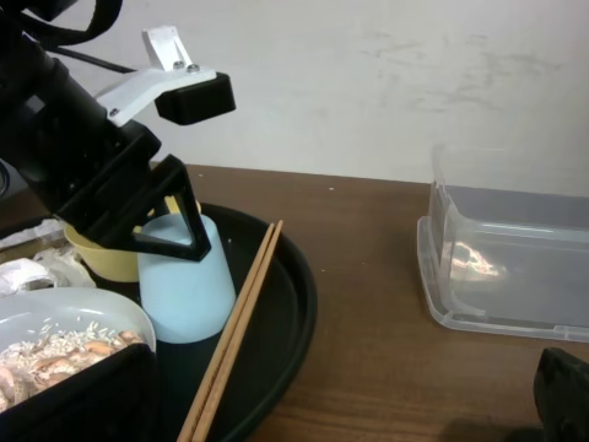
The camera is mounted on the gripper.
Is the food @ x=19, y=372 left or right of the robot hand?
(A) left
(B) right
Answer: (A)
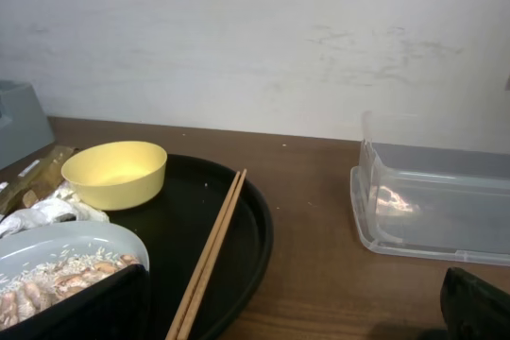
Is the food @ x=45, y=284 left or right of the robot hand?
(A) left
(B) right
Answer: (A)
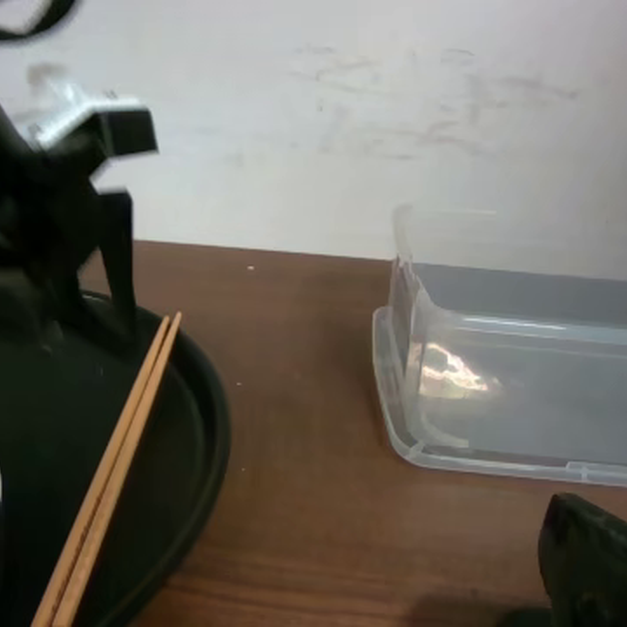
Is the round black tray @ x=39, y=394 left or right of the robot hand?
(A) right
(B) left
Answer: (B)
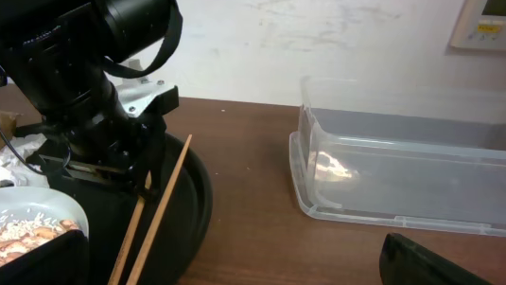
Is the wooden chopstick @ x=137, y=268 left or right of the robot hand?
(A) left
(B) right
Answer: (A)
